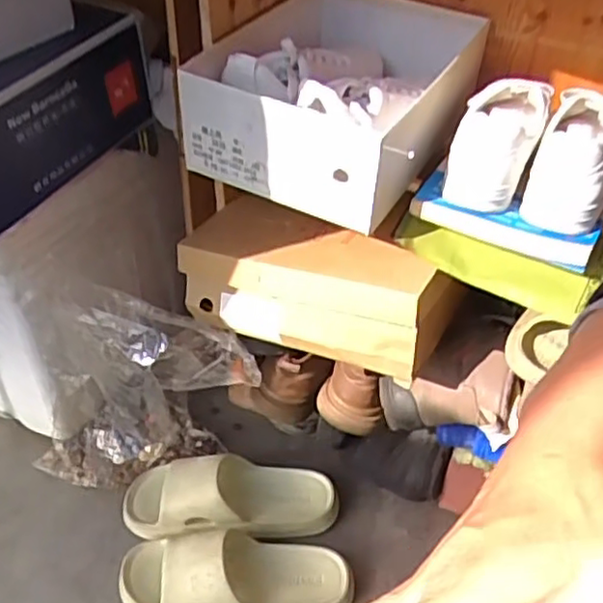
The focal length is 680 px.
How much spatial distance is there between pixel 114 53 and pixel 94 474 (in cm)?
49.3

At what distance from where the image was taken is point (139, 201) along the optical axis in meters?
0.811

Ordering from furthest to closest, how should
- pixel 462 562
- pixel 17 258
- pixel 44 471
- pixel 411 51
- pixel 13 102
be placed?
1. pixel 44 471
2. pixel 411 51
3. pixel 17 258
4. pixel 13 102
5. pixel 462 562

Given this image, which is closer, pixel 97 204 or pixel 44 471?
pixel 97 204

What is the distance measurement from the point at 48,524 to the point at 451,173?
1.986 ft

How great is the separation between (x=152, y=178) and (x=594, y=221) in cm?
48.7

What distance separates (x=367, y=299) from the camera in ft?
2.052

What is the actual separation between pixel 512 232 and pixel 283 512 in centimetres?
42.7

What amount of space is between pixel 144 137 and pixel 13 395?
350mm

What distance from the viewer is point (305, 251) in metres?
0.671

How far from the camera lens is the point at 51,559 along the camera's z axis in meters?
0.767

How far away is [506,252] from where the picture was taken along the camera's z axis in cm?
59.7

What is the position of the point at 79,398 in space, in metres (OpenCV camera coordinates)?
(-0.256, 0.113, 0.782)

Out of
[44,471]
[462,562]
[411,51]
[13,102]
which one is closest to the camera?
[462,562]

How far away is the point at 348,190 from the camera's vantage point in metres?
0.592

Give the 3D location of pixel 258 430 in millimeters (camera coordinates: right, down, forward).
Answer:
(-59, 176, 915)

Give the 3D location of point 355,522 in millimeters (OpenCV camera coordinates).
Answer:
(66, 269, 811)

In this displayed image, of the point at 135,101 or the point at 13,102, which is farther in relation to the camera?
the point at 135,101

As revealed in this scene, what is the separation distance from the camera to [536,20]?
0.722m

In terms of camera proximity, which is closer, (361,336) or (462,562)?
(462,562)

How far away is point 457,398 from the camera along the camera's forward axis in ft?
2.346

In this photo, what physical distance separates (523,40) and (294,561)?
62.7cm

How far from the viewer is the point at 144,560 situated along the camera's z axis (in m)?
0.745
